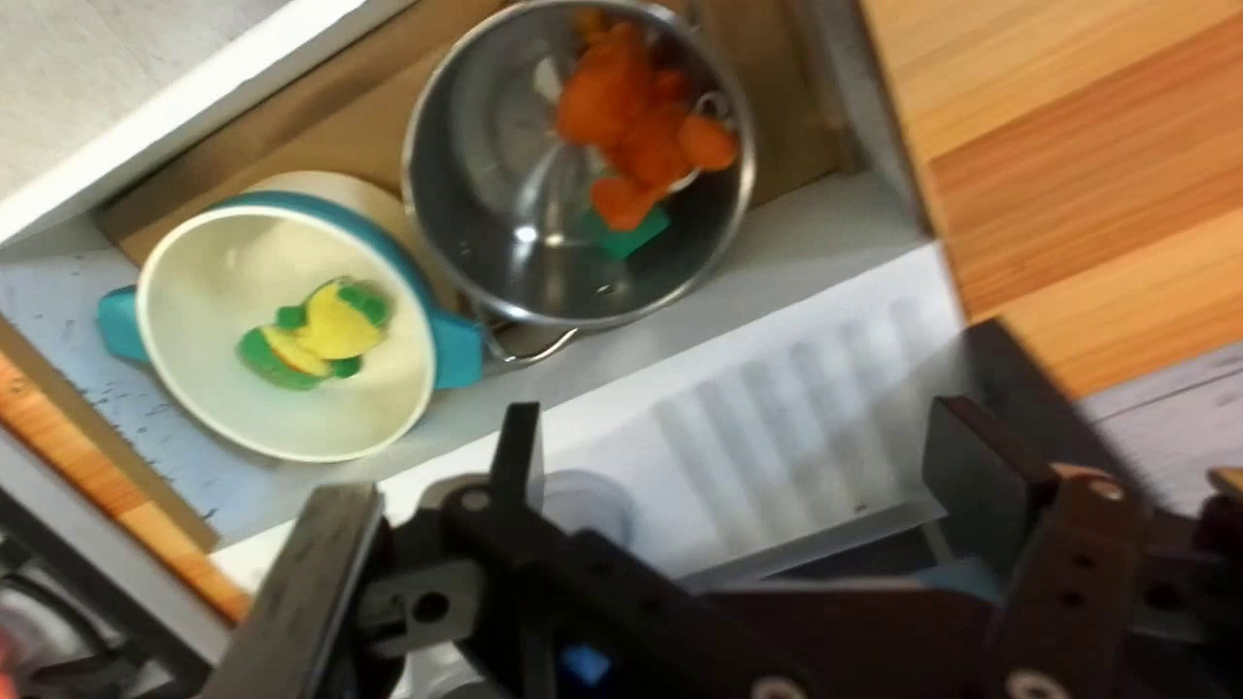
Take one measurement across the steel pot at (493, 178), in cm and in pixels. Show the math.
Real size ≈ 13.0 cm
Edge pixels: (432, 253), (728, 67)
Size in the image = √((728 - 432)² + (253 - 67)²) = 350 px
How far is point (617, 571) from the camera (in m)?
0.093
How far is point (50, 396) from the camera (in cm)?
28.4
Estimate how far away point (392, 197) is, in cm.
31.9
